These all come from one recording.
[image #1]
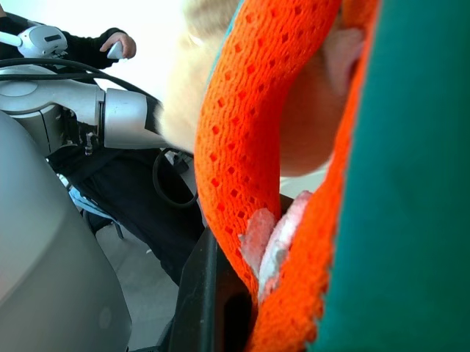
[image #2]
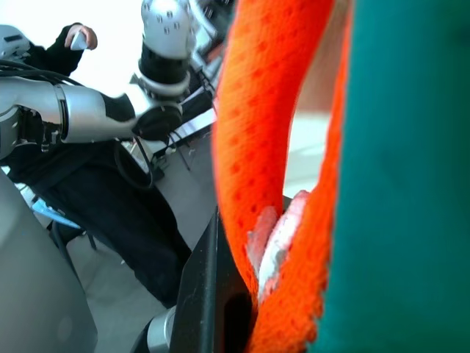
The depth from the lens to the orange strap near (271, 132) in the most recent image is 6.1cm.
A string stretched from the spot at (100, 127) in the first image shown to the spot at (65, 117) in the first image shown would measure 3.4cm.
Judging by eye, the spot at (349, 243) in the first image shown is 4.6cm from the camera.
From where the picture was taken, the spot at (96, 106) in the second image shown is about 33.4cm away.
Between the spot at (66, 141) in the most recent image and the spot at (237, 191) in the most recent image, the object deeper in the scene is the spot at (66, 141) in the most recent image.
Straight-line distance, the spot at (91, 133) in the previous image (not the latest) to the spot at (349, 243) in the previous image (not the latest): 32.0cm.
